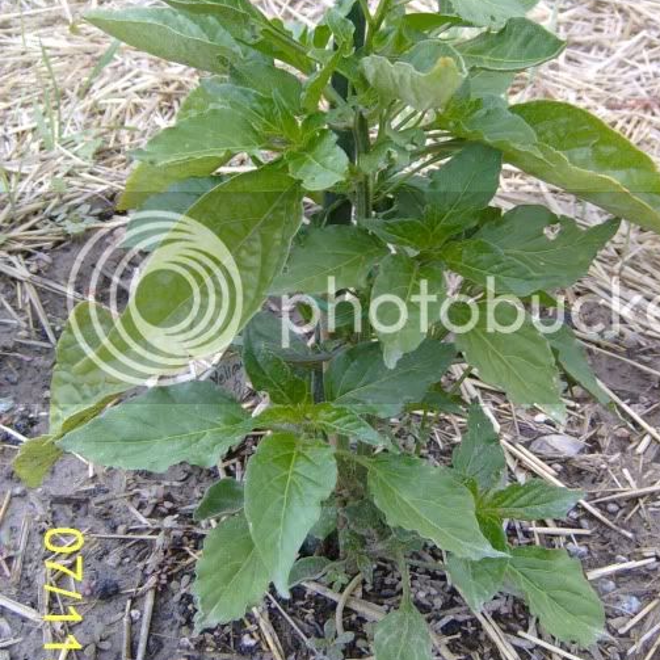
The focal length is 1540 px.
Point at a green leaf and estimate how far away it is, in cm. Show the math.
Position in the image: (184, 297)
Opposite edges: (50, 423), (297, 186)
Apparent size = sqrt((297 - 50)**2 + (423 - 186)**2) = 342 px
Real size ~ 15.0 cm
Depth = focal length * real size / apparent size = 1540 * 15.0 / 342 = 67.5 cm
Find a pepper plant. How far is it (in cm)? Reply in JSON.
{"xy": [357, 260], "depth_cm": 71.0}
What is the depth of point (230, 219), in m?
0.681
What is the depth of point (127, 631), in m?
0.841
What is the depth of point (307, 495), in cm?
67.8
